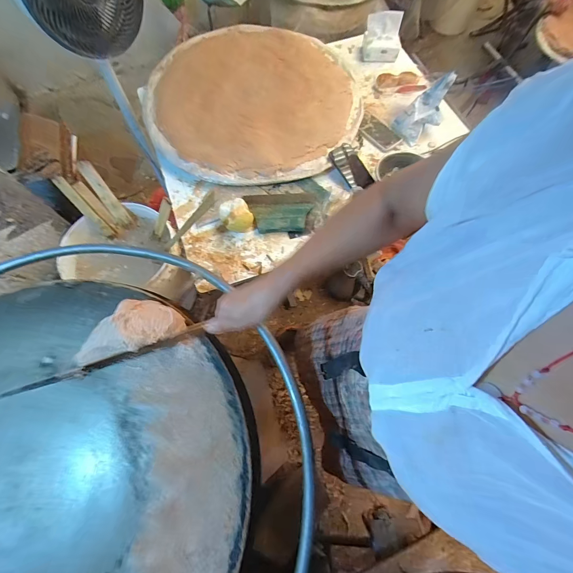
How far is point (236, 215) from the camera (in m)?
0.756
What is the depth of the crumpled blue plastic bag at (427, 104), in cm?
91.1
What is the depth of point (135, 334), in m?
0.443
